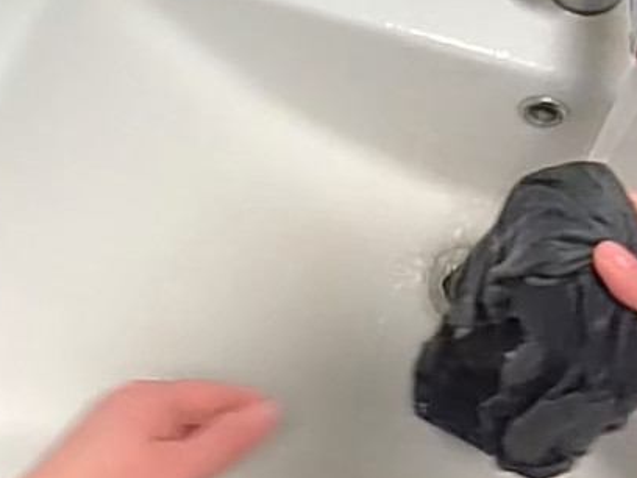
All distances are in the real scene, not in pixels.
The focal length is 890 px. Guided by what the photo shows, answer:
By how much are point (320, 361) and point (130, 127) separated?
20.6cm

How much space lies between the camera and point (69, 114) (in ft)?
1.795

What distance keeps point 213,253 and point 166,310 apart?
5.3cm

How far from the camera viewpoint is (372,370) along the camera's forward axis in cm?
61.6

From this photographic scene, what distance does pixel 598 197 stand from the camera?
36.1cm

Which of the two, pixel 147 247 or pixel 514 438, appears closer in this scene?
pixel 514 438

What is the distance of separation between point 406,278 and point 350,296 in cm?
4.3

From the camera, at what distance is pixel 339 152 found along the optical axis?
0.646 m

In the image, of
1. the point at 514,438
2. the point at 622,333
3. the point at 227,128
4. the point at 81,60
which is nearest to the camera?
the point at 622,333

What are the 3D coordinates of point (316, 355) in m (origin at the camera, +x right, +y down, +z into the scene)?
(-0.003, 0.081, 0.617)

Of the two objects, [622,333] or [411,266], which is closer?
[622,333]

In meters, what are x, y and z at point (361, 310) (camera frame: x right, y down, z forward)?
(0.029, 0.051, 0.638)

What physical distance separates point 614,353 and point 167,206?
0.333 meters

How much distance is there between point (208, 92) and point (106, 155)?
3.37 inches

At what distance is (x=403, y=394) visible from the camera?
0.608 meters

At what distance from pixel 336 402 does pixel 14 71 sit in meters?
0.296

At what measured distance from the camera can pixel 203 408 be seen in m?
0.395

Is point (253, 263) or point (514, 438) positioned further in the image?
point (253, 263)

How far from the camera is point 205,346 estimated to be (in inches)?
23.50

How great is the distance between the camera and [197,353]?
1.940 feet

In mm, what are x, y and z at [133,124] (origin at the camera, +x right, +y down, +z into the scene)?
(-123, -76, 579)

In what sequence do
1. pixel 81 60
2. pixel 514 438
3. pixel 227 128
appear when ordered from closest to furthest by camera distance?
1. pixel 514 438
2. pixel 81 60
3. pixel 227 128

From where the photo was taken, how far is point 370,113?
633mm
